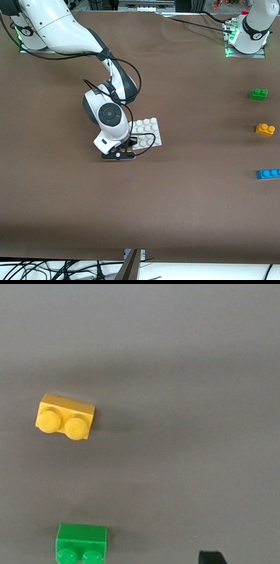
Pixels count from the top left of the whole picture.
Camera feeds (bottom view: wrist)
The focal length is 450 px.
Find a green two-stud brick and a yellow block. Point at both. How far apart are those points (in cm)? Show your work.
Green two-stud brick: pixel (81, 544), depth ~ 55.5 cm
Yellow block: pixel (66, 417), depth ~ 50.8 cm
Gap across the image ~ 16.1 cm
Depth gap = 55.5 - 50.8 = 4.7 cm
Straight-line distance = sqrt(gap across the image**2 + depth gap**2) = sqrt(16.1**2 + 4.7**2) = 16.8 cm
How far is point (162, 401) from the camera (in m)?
0.54
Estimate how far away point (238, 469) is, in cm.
55.7
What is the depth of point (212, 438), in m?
0.55
